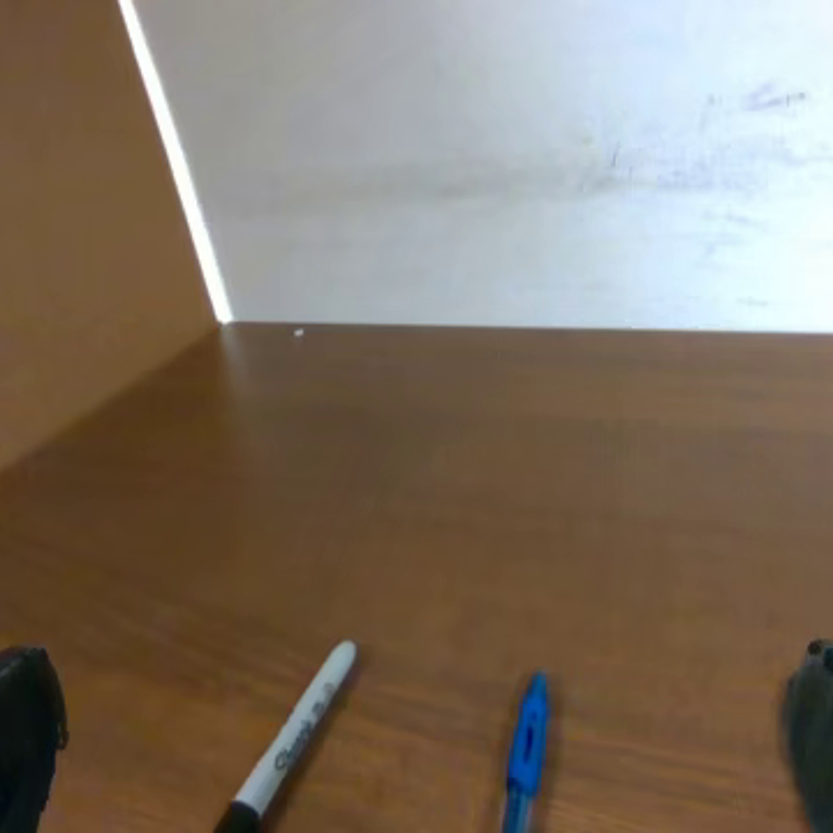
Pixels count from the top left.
Query: I need the approach-axis distance from the fingertips to the white marker at (253, 799). Give it in inches. Digits only.
Result: 4.5
Query: I need the approach-axis distance from the fingertips to the blue pen at (524, 762). Give it in inches. Digits only.
Result: 4.8
Query: Tell me the sideways offset of the blue pen at (524, 762) relative to the end effector. Give it in inches.
Result: right 1.3
